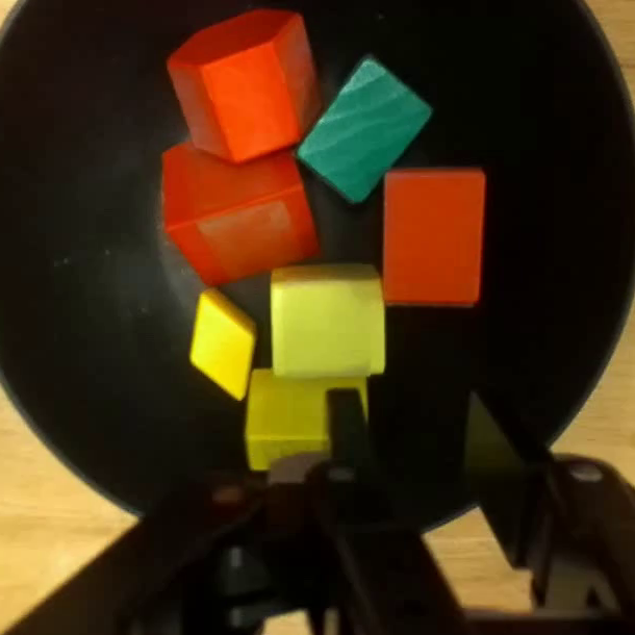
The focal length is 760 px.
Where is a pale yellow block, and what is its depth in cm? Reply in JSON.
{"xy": [328, 322], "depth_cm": 20.9}
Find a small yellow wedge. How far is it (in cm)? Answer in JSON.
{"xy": [223, 343], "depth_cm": 23.4}
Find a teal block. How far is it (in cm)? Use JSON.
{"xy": [364, 130], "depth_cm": 21.2}
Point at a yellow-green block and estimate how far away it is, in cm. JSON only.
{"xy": [288, 411], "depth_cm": 21.1}
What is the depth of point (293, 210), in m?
0.214
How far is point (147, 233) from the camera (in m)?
0.237
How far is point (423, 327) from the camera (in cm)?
24.4
